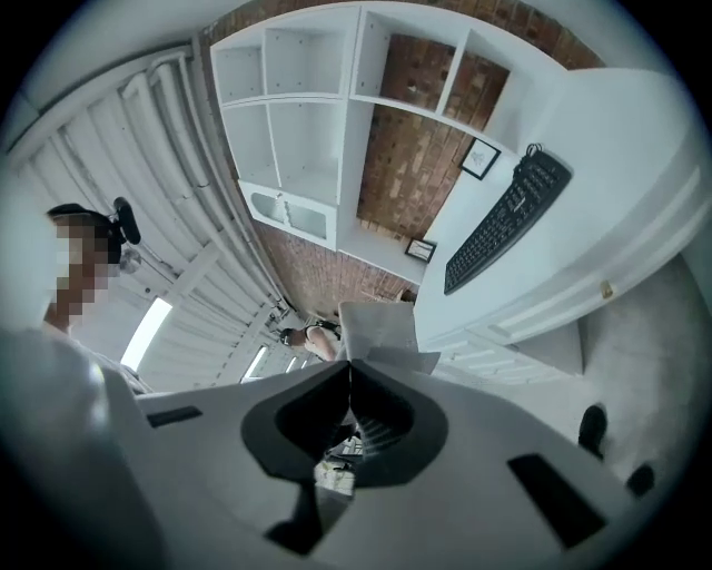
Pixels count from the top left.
### How far into the scene is the spot at pixel [508, 258], counting from the camera?
About 0.9 feet.

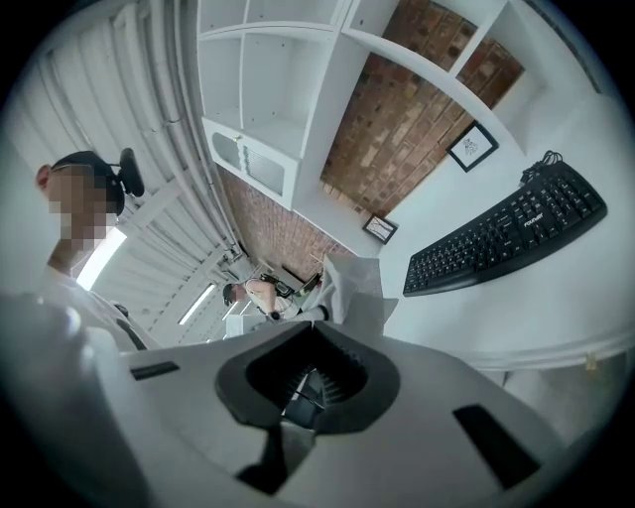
### How far into the scene is the spot at pixel [258, 196], counting from the camera?
About 4.7 feet.

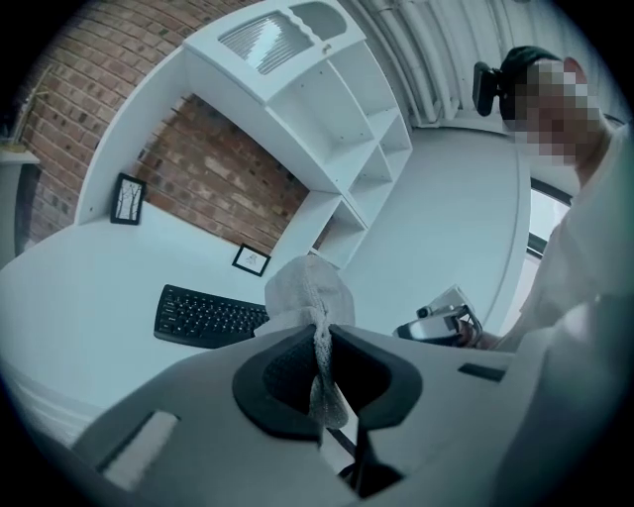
### How far into the scene is the spot at pixel [368, 314], counting from the camera?
About 2.3 feet.

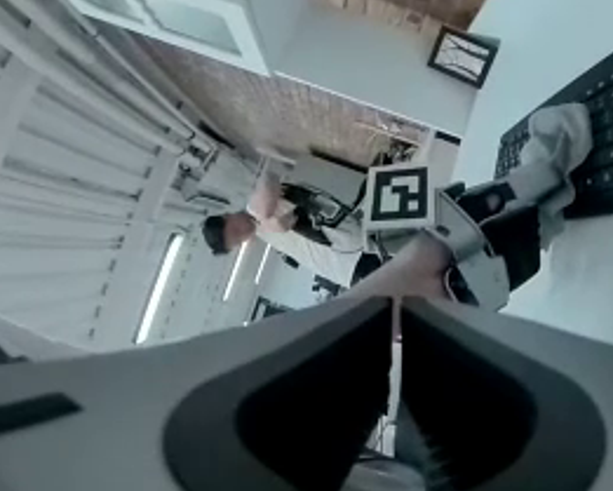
### How far into the scene is the spot at pixel [146, 179], counting from the camera?
About 11.4 feet.

